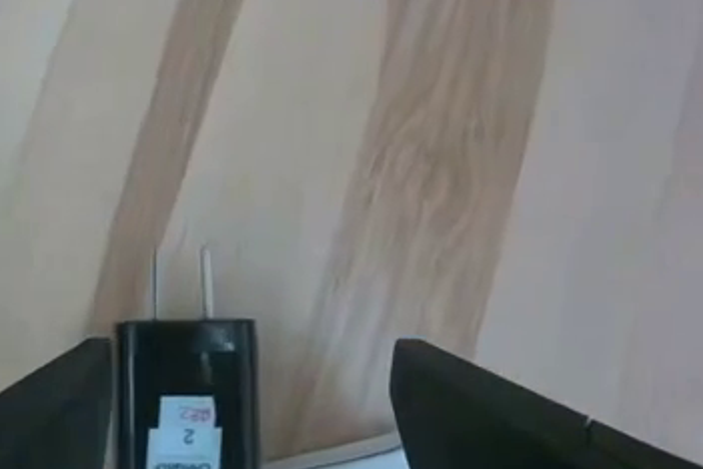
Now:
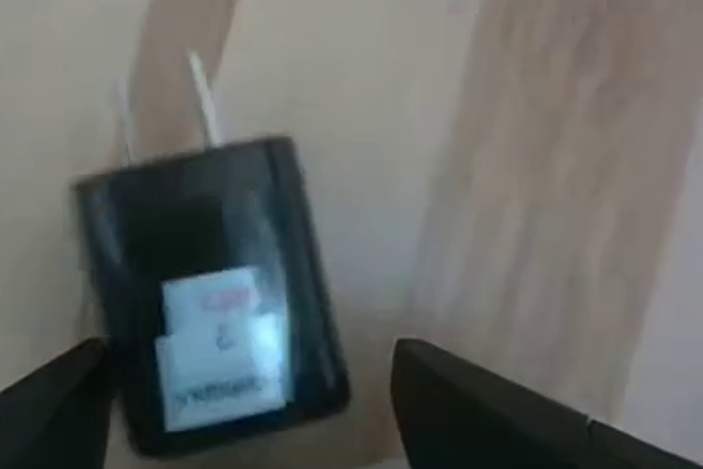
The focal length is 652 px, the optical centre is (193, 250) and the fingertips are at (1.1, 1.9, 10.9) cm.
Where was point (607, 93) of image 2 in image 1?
[442, 214]
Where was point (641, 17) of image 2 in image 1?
[466, 160]
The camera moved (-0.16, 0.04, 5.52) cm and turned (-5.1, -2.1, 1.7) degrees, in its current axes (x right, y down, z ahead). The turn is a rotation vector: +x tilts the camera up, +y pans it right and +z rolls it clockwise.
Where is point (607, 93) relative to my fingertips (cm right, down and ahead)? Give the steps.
Match in image 1: (442, 214)
Lens distortion: small
Without the rotation = (442, 214) rotated by (5.1, 2.1, -1.7) degrees = (470, 146)
Disparity in x = 470 − 607 = -137 px
Pixels from centre = 470 − 193 = 277 px
Depth = (focal length × move right − pixels from centre × move ahead) ÷ disparity = (652 × (-0.16) − 277 × 5.52) ÷ (-137) = (-104.32 − 1529.04) ÷ (-137) = -1633.36 ÷ (-137) = 11.9 cm
Right of the camera = (x − centre x) × depth ÷ focal length = (607 − 193) × 11.9 ÷ 652 = 7.6 cm
Down from the camera = (y − centre y) × depth ÷ focal length = (93 − 250) × 11.9 ÷ 652 = -2.9 cm
Offset = (right, down, depth) − fingertips = (7.6, -2.9, 11.9) − (1.1, 1.9, 10.9) = (6.5, -4.8, 1.0) cm
Between the fingers? no
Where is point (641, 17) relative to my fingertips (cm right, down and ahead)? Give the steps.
Match in image 1: (466, 160)
Lens distortion: small
Without the rotation = (466, 160) rotated by (5.1, 2.1, -1.7) degrees = (496, 89)
Disparity in x = 496 − 641 = -145 px
Pixels from centre = 496 − 193 = 303 px
Depth = (focal length × move right − pixels from centre × move ahead) ÷ disparity = (652 × (-0.16) − 303 × 5.52) ÷ (-145) = (-104.32 − 1672.56) ÷ (-145) = -1776.88 ÷ (-145) = 12.3 cm
Right of the camera = (x − centre x) × depth ÷ focal length = (641 − 193) × 12.3 ÷ 652 = 8.5 cm
Down from the camera = (y − centre y) × depth ÷ focal length = (17 − 250) × 12.3 ÷ 652 = -4.4 cm
Offset = (right, down, depth) − fingertips = (8.5, -4.4, 12.3) − (1.1, 1.9, 10.9) = (7.4, -6.3, 1.4) cm
Between the fingers? no
